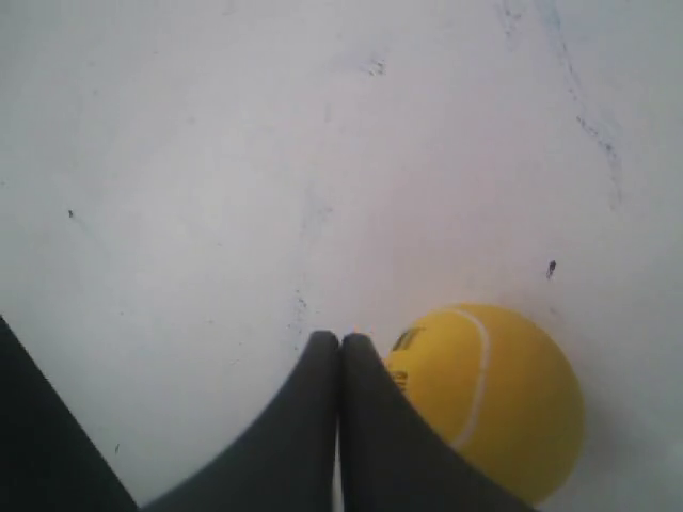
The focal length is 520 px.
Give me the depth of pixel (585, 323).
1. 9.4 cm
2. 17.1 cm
2. 17.1 cm
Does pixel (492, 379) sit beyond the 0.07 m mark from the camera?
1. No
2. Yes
2. Yes
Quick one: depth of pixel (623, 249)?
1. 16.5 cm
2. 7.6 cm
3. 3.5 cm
1. 16.5 cm
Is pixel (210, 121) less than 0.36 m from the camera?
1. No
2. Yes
2. Yes
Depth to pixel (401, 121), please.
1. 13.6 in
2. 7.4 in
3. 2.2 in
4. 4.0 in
2. 7.4 in
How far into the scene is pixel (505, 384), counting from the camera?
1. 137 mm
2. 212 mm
1. 137 mm
